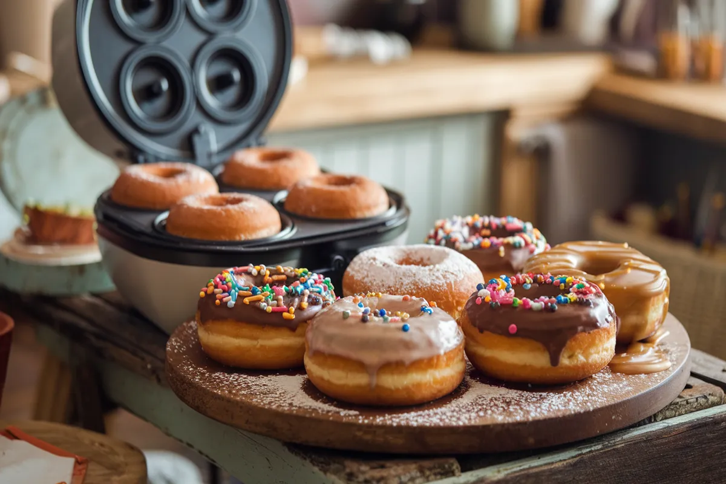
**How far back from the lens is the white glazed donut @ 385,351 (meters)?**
Along the camera's viewing axis, the white glazed donut @ 385,351 is 0.725 meters out.

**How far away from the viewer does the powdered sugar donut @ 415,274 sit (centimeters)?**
From where the picture was taken, the powdered sugar donut @ 415,274 is about 81.6 centimeters away.

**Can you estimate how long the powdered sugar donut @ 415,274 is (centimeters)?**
The physical length of the powdered sugar donut @ 415,274 comes to roughly 8.3 centimeters.

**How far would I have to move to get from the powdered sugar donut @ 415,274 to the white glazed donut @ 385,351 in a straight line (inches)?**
A string stretched from the powdered sugar donut @ 415,274 to the white glazed donut @ 385,351 would measure 4.0 inches.

